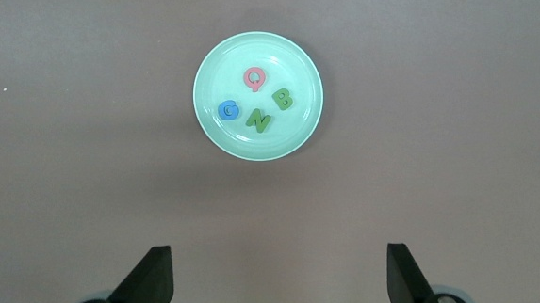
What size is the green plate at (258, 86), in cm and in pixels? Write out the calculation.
Physical size ≈ 19.8 cm
Edge pixels: (212, 50), (304, 142)
Size in the image = √((304 − 212)² + (142 − 50)²) = 130 px
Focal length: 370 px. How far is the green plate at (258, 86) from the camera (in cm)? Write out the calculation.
Distance = focal length × physical size ÷ size in the image = 370 × 19.8 ÷ 130 = 56.4 cm
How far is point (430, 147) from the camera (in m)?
0.59
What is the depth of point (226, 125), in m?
0.58
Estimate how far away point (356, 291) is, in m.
0.64
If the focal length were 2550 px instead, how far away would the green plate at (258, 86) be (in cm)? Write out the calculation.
Distance = focal length × physical size ÷ size in the image = 2550 × 19.8 ÷ 130 = 388.4 cm
